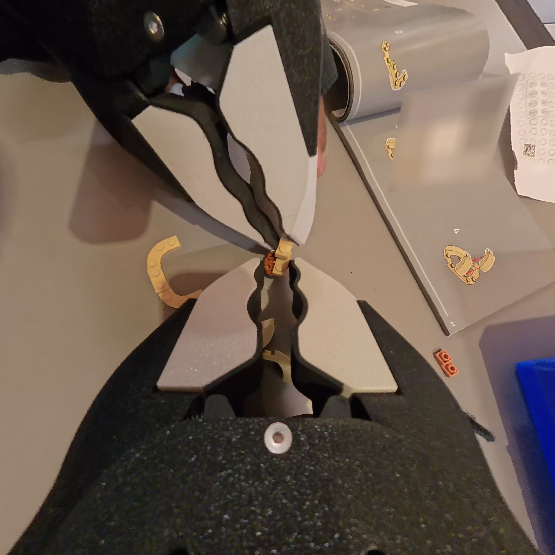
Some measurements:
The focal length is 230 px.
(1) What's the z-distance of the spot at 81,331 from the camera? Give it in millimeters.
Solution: Depth: 135 millimeters.
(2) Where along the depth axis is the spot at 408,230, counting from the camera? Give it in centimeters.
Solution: The depth is 17.8 centimeters.
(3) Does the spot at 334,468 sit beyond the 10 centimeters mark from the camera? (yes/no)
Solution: no
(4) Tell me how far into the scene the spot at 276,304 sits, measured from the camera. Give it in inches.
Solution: I'd estimate 6.1 inches.
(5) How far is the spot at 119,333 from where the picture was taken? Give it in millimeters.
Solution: Somewhere near 138 millimeters.
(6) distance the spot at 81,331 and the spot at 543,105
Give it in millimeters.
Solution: I'd say 410 millimeters.
